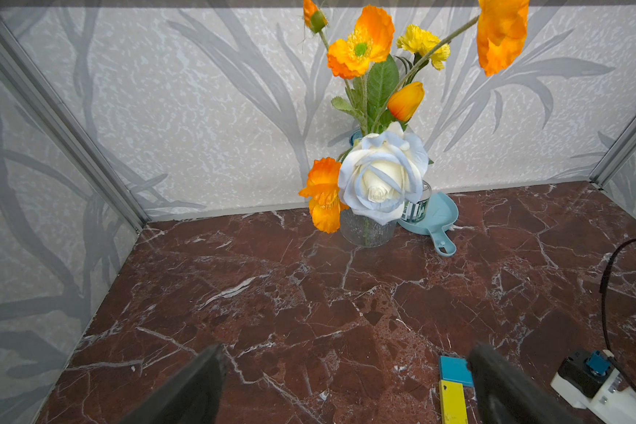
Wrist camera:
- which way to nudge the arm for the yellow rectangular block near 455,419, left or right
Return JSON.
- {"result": "right"}
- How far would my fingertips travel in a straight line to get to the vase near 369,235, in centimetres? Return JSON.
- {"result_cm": 39.8}
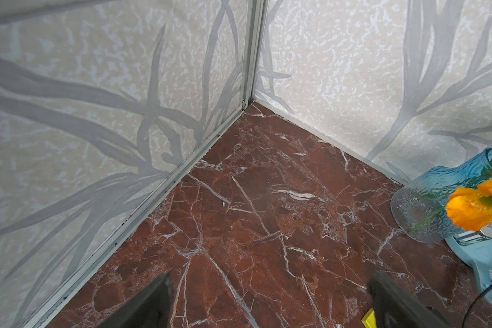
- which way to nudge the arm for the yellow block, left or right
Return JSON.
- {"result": "right"}
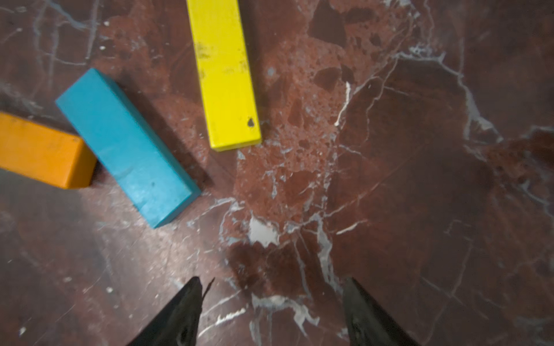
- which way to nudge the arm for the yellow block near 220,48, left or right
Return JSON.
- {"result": "left"}
